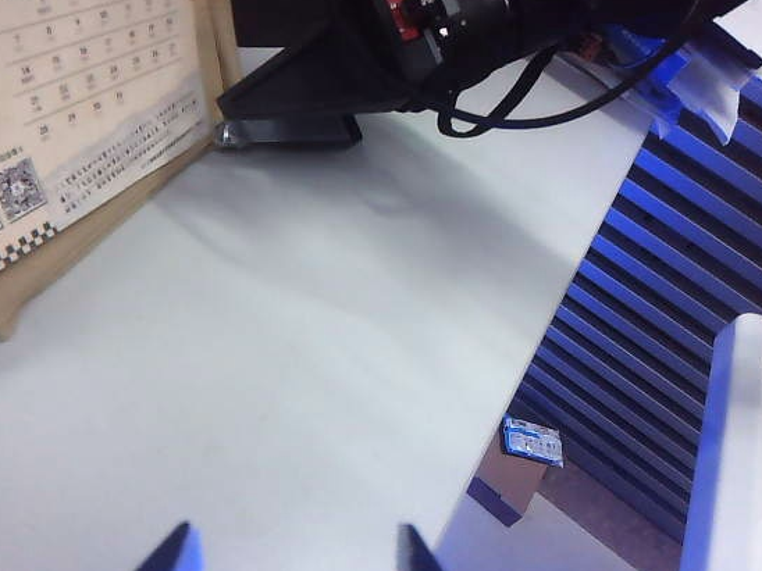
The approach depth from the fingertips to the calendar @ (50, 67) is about 16.9 centimetres.
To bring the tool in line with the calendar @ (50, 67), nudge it left.
